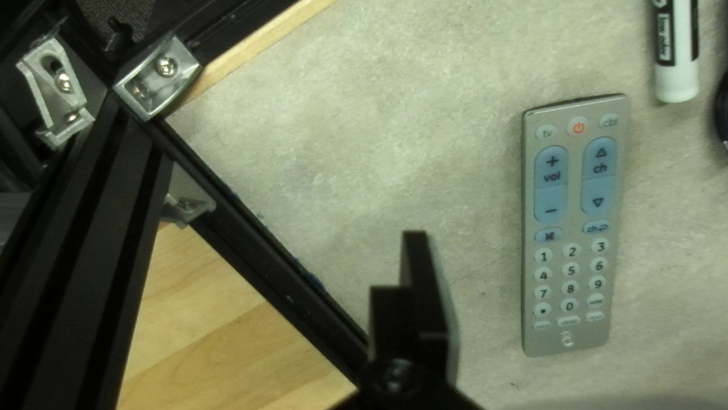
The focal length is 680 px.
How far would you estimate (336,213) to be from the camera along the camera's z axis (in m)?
0.34

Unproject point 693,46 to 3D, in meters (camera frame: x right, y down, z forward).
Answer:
(0.141, -0.068, 0.299)

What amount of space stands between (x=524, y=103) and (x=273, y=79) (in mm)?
117

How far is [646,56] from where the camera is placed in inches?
12.54

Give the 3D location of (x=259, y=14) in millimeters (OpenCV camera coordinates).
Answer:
(-44, -80, 288)

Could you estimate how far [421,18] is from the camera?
0.29m

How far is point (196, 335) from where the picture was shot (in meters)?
0.38

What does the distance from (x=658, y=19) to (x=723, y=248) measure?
163 mm

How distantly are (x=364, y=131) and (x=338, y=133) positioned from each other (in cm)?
1.2

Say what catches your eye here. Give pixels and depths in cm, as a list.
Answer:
- white marker (673, 0): 28.6 cm
- grey remote (574, 225): 33.9 cm

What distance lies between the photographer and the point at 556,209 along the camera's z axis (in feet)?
1.09

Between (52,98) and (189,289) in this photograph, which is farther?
(189,289)

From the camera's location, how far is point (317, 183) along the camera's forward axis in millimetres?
334

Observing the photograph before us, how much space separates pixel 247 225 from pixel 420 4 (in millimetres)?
129

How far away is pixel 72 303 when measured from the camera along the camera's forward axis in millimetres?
191

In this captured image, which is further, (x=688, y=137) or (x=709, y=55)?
(x=688, y=137)

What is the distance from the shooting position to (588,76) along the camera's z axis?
320 mm

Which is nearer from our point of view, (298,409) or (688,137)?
(688,137)
